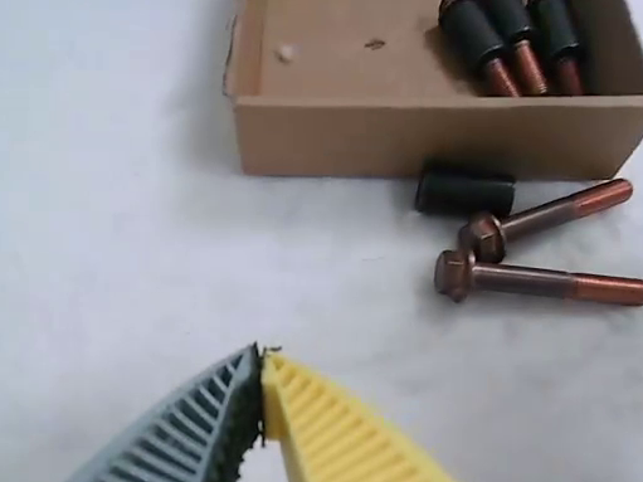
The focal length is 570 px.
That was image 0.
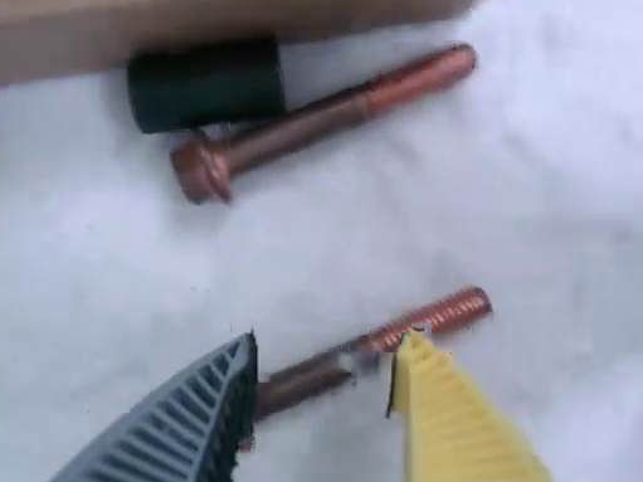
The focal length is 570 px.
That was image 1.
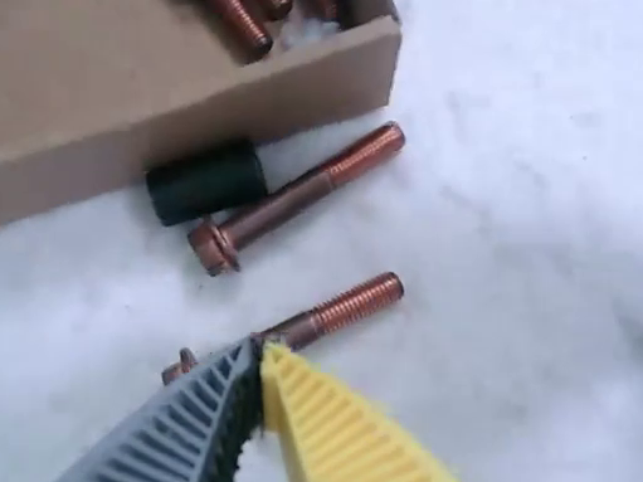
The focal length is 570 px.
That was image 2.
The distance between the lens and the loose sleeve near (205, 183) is 8 in.
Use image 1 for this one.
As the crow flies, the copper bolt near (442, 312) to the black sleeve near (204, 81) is 4 in.
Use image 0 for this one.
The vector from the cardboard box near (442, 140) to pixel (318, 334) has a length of 5 in.
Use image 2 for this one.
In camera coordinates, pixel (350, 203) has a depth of 9 in.
